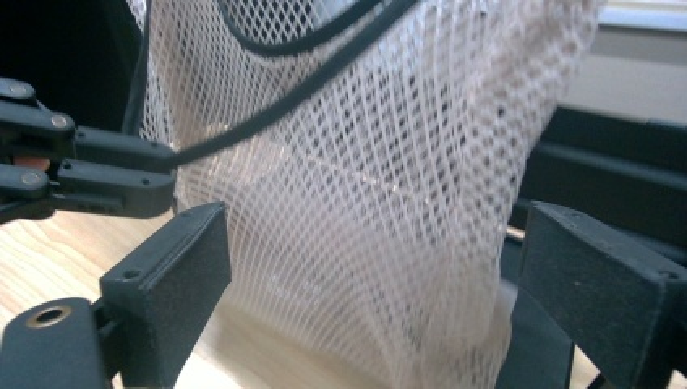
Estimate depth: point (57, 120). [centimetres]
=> Estimated at 14.9 centimetres.
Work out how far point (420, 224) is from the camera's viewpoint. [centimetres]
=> 17.6 centimetres or so.
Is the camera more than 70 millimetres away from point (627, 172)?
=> Yes
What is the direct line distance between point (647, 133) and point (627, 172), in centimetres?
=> It's about 1.6 centimetres.
